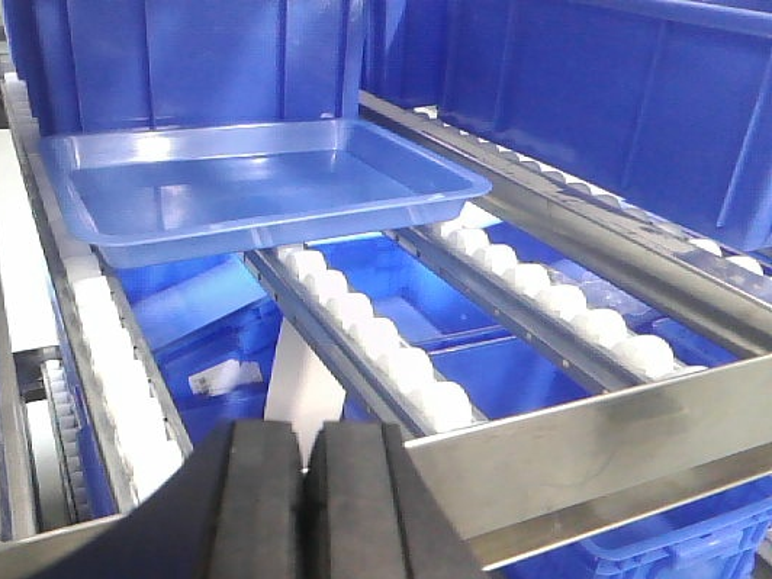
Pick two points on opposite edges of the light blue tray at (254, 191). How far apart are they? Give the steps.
Real size: about 33.4 cm
Edges: (62, 203), (482, 177)
Size in pixels = sqrt((482 - 62)^2 + (203 - 177)^2) = 421 px
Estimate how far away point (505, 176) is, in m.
0.648
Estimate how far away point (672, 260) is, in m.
0.490
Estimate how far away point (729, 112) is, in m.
0.547
